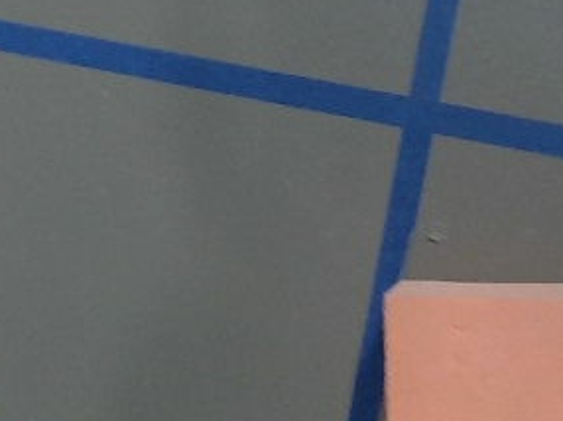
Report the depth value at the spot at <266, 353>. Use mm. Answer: 302 mm
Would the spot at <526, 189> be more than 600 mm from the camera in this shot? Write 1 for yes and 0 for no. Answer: 0
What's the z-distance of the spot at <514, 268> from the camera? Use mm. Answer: 286 mm
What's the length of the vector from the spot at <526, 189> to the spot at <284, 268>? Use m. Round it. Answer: 0.08 m
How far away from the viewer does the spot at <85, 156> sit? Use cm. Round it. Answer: 31 cm
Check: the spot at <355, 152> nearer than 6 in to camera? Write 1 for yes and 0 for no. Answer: 0
